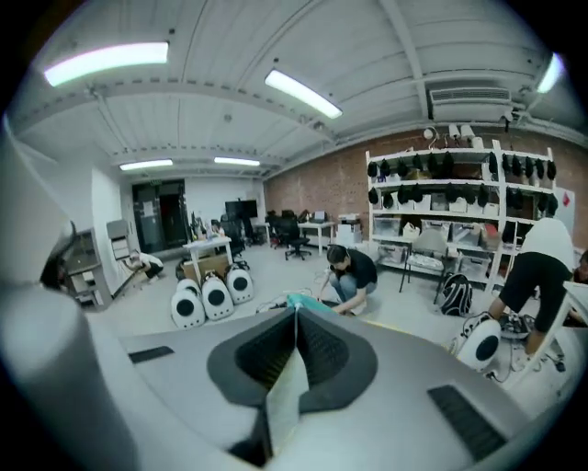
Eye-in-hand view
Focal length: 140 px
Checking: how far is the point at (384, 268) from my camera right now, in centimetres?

It's 222.1 centimetres away.

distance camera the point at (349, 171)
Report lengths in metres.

2.856 metres from the camera.

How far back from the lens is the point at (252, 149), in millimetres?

Roughly 3284 millimetres.

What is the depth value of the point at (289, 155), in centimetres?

401.3 centimetres or so.

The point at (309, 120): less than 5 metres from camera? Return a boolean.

True

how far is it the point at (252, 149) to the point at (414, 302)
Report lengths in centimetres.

458.9 centimetres

